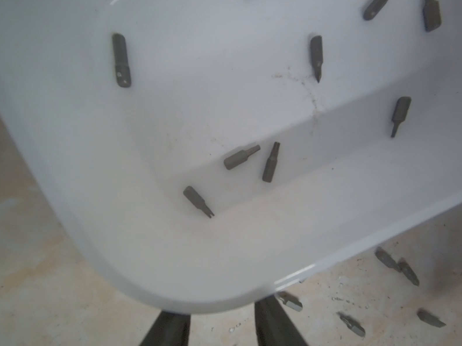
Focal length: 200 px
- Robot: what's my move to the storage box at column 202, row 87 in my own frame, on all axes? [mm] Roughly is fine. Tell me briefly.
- The fingertips need to go 7 mm to the left, 80 mm up and 67 mm forward.
